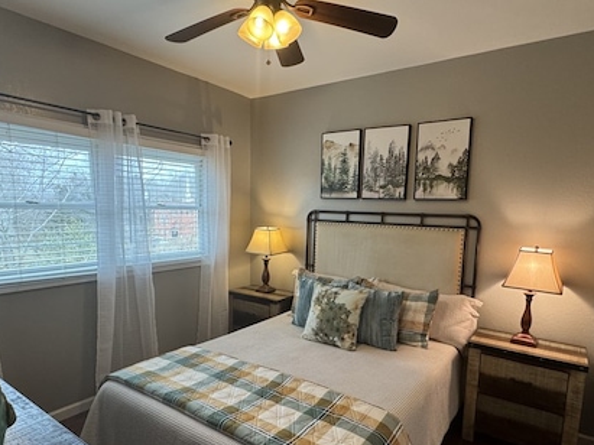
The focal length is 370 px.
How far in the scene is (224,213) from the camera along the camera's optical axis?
11.2 ft

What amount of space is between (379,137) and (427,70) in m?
0.58

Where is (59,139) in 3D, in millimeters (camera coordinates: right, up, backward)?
(-1545, 525, -2527)

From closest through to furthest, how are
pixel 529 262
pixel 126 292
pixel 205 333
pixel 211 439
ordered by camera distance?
1. pixel 211 439
2. pixel 529 262
3. pixel 126 292
4. pixel 205 333

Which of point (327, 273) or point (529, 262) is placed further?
point (327, 273)

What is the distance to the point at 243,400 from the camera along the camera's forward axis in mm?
1563

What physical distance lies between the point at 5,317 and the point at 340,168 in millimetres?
2586

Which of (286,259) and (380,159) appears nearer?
(380,159)

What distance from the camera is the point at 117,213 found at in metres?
2.70

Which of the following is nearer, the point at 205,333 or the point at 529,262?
the point at 529,262

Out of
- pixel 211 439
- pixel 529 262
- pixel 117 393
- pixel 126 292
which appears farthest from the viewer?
pixel 126 292

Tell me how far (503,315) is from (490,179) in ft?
3.10

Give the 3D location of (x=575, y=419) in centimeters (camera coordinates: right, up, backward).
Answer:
(155, -110, -191)

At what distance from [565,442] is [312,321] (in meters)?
1.58

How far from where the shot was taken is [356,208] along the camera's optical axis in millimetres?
3168

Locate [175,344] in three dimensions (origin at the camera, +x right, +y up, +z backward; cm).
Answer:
(-106, -108, -318)

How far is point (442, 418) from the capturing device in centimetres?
199

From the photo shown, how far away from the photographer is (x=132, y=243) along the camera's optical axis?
2787 millimetres

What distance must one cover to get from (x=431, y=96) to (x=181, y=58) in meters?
1.89

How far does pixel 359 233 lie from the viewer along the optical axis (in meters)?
3.04

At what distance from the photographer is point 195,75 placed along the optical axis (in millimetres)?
3271

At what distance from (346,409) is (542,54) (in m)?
2.45

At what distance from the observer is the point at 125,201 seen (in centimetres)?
276
